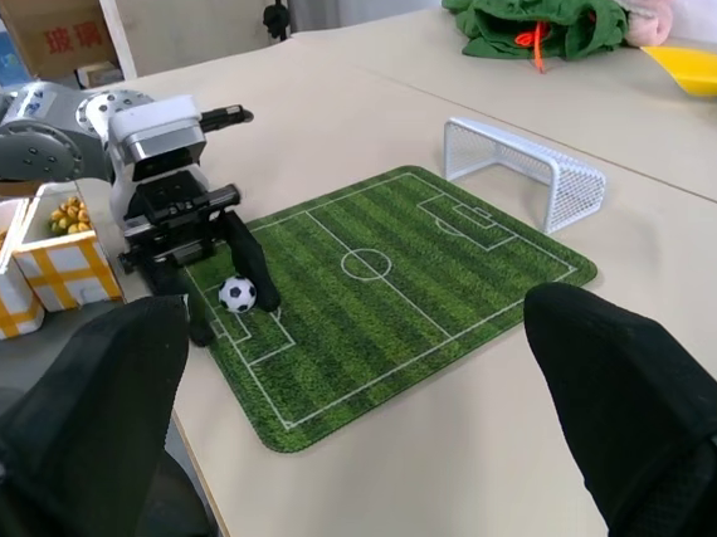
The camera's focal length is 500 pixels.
> At what distance from the camera does pixel 403,501 appear? Reply in plain English.
The depth is 21.2 centimeters.
> what depth is pixel 471,386 at
Reply in plain English.
Depth: 25.9 centimeters.
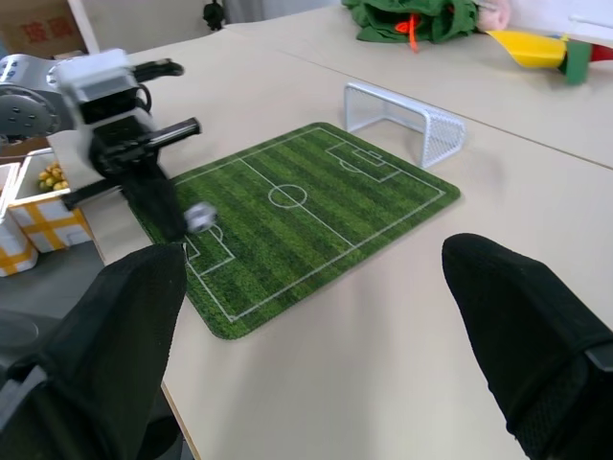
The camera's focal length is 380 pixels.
> At what distance from the camera does pixel 565,82 appear? Reply in plain English.
The depth is 49.4 centimeters.
> what depth is pixel 304,64 at
Reply in plain English.
Depth: 62.5 centimeters.
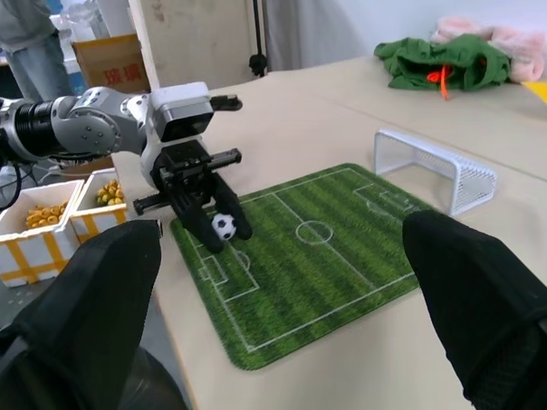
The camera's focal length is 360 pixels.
> At what distance from the camera does pixel 372,168 appear? Reply in plain English.
The depth is 44.4 centimeters.
> what depth is pixel 84,148 at
Reply in plain English.
Depth: 37.1 centimeters.
